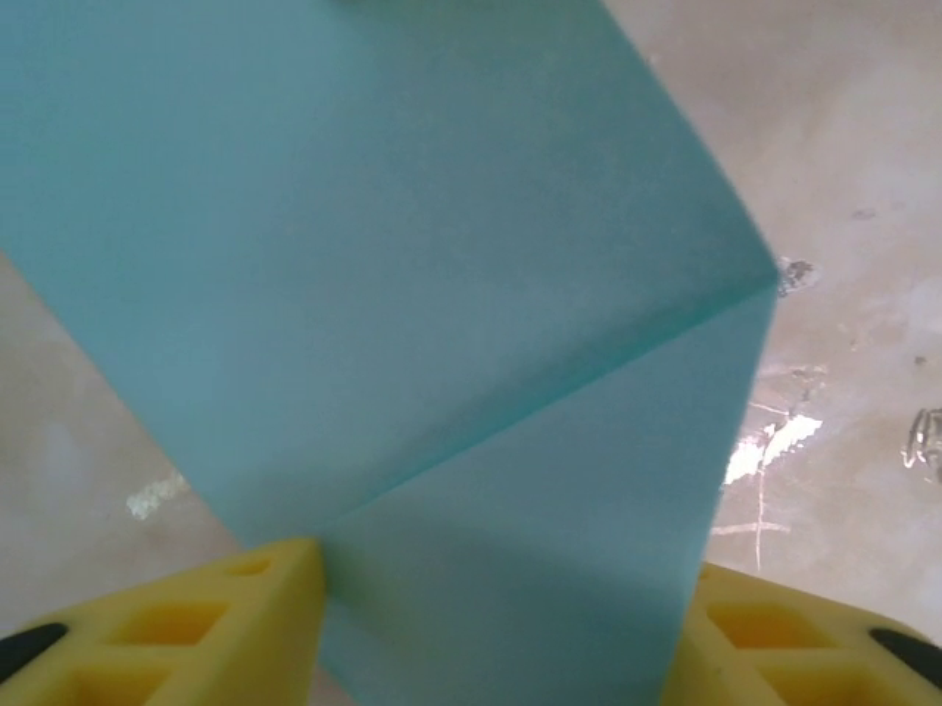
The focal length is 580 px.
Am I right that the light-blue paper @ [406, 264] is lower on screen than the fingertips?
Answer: No
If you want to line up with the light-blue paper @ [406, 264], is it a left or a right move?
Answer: Left
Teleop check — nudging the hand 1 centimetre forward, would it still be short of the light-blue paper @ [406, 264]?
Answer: Yes
